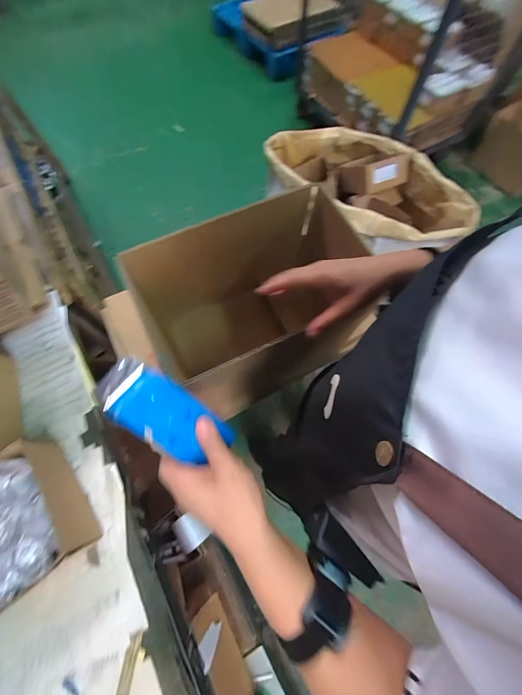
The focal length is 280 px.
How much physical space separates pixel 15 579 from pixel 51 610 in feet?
0.336

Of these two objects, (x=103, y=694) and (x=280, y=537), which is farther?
(x=103, y=694)

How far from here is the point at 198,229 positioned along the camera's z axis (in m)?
0.521

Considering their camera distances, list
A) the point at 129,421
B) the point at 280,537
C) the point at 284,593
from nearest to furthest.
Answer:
the point at 284,593 → the point at 280,537 → the point at 129,421

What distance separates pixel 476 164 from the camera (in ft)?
5.393

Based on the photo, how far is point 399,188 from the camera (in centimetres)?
98.9

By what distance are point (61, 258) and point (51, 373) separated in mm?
471

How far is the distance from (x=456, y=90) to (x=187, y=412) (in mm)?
2081

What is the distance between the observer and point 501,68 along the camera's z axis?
1449 mm

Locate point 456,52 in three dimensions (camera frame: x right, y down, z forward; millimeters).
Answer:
(913, -1380, 1307)

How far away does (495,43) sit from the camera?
53.45 inches

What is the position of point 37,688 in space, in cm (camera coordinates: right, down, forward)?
(-31.4, 48.0, 39.3)

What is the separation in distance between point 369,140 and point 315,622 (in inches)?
50.65

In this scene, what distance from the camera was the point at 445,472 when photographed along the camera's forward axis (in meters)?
0.141

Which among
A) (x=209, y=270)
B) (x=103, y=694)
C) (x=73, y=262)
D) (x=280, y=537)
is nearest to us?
(x=280, y=537)

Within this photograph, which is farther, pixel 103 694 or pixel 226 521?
pixel 103 694

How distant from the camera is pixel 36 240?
714mm

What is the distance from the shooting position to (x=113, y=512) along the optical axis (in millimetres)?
464

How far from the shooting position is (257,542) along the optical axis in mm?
234

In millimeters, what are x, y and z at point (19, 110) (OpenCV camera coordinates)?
(-1197, -1176, 1382)

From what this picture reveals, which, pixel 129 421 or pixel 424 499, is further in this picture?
pixel 129 421

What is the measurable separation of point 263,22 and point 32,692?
2905 millimetres

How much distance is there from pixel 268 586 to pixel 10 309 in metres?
0.607
